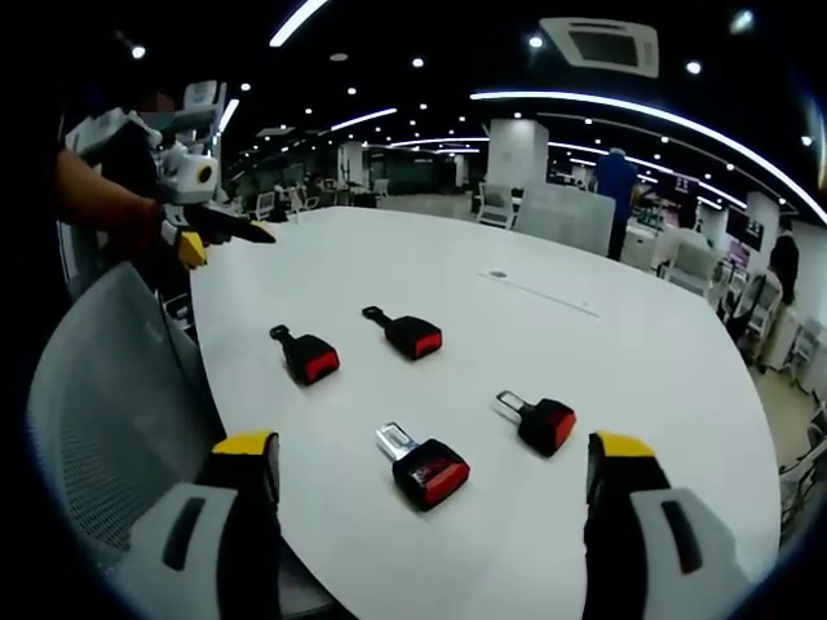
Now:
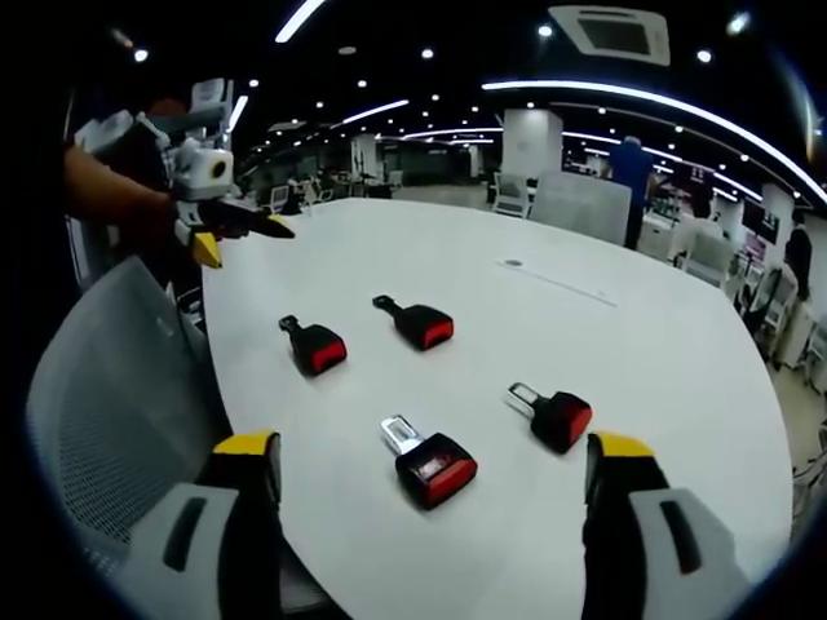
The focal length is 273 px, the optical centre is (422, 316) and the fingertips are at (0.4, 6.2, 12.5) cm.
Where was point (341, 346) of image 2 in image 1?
[334, 356]
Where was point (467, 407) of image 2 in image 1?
[457, 414]
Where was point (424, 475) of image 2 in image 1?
[421, 478]
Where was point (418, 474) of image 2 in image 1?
[416, 477]
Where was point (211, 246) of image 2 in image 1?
[197, 244]
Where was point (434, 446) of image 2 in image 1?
[429, 451]
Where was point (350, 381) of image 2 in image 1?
[343, 390]
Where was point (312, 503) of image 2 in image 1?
[310, 507]
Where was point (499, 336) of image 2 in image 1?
[486, 346]
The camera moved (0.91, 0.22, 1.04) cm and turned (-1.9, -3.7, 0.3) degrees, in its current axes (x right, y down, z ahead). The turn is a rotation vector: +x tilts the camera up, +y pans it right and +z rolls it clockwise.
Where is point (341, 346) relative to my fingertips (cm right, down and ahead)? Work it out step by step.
Match in image 1: (334, 356)
Lens distortion: too large to triangulate
Estimated depth ~ 30.0 cm
Right of the camera ~ -9.2 cm
Down from the camera ~ 3.5 cm
From the fingertips = (right, down, depth) - fingertips = (-9.2, 3.5, 30.0) - (0.4, 6.2, 12.5) = (-9.6, -2.7, 17.5) cm
Is that point where the fingertips would close? no
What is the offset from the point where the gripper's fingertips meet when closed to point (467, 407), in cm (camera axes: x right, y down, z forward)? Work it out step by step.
Match in image 1: (457, 414)
Lens distortion: small
With the camera's turn undone = (457, 414) rotated by (1.9, 3.7, -0.3) degrees = (475, 405)
Parallax in x = 475 - 467 = 8 px, too small to triangulate
Estimated depth ~ 25.1 cm
Right of the camera ~ 4.3 cm
Down from the camera ~ 8.8 cm
From the fingertips = (right, down, depth) - fingertips = (4.3, 8.8, 25.1) - (0.4, 6.2, 12.5) = (3.9, 2.6, 12.6) cm
Is that point where the fingertips would close? no
